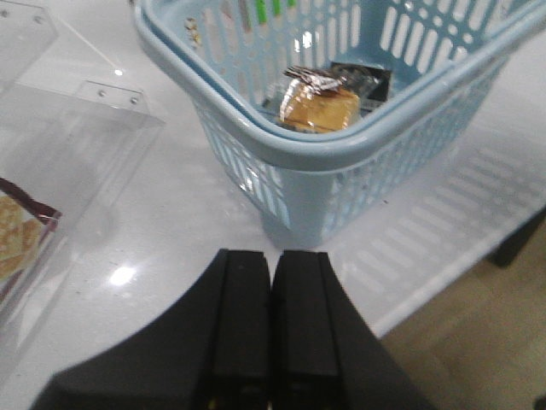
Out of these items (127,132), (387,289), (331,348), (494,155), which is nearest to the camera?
(331,348)

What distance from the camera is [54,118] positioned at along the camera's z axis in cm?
52.3

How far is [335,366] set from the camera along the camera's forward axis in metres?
0.07

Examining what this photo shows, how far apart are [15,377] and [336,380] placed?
377 mm

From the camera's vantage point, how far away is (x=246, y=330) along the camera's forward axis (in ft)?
0.27

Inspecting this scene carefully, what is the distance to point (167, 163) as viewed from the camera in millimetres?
473

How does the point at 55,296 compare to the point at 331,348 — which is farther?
the point at 55,296

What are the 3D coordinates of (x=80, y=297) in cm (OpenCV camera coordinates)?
(-17.6, 10.2, 38.5)

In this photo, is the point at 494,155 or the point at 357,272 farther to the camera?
the point at 494,155

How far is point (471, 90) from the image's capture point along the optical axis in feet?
1.16

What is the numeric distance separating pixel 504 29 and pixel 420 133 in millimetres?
94

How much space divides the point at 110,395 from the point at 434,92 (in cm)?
24.8

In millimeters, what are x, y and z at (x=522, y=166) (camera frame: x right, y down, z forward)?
(265, -20, 449)

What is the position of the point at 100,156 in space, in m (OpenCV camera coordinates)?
(-0.199, -0.034, 0.484)

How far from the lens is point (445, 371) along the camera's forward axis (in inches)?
41.52

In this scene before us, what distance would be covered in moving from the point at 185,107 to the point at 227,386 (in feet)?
1.58

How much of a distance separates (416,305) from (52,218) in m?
0.35

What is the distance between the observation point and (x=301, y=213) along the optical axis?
1.108 ft

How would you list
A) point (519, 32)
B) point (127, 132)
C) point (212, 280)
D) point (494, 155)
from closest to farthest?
point (212, 280)
point (519, 32)
point (494, 155)
point (127, 132)

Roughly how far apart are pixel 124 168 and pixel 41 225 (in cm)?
10.6

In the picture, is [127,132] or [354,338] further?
[127,132]

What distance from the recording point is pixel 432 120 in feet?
1.12

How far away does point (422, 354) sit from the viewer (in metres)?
1.08
